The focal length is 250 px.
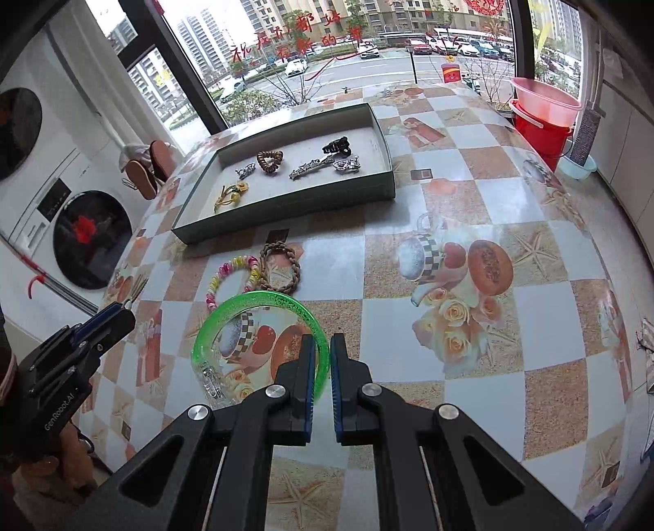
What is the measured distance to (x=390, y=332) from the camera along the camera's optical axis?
0.178m

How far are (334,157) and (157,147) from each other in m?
1.073

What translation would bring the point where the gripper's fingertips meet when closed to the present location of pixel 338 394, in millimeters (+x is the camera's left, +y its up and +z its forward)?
(-5, -2, -52)

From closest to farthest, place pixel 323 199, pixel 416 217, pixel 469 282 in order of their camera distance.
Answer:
pixel 469 282, pixel 416 217, pixel 323 199

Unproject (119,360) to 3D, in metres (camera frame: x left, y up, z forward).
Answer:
(0.282, -0.114, 0.256)

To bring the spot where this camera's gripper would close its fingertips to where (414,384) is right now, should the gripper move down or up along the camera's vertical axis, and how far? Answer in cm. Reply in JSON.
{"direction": "down", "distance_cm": 3.6}

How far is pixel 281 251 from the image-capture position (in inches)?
10.03

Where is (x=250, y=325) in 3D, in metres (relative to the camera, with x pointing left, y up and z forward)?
(0.064, -0.043, 0.221)

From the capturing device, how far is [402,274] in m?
0.199

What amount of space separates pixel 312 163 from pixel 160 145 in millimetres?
1075

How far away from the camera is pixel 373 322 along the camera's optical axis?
0.186 m

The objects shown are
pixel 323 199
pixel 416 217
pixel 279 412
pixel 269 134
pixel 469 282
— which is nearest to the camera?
pixel 279 412

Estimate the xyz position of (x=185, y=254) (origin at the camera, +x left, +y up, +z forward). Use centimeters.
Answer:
(18.8, 3.4, 31.4)

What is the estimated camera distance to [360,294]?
203 millimetres

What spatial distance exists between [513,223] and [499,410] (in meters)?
0.163

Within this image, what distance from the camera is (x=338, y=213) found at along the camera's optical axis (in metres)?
0.258

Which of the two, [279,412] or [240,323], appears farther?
[240,323]

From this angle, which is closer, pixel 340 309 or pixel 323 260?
pixel 340 309

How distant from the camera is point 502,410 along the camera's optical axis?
0.117 meters

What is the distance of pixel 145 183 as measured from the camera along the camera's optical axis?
92.8 cm

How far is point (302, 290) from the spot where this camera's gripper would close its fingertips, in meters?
0.099

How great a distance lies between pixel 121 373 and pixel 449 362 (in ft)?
1.231

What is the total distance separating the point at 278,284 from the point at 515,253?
21.7 cm

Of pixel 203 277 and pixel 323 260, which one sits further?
pixel 203 277

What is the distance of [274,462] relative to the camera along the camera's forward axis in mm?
150

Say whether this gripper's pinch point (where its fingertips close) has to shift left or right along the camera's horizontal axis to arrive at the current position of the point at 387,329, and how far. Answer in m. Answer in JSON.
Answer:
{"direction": "right", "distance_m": 0.049}

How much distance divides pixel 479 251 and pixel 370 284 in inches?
3.94
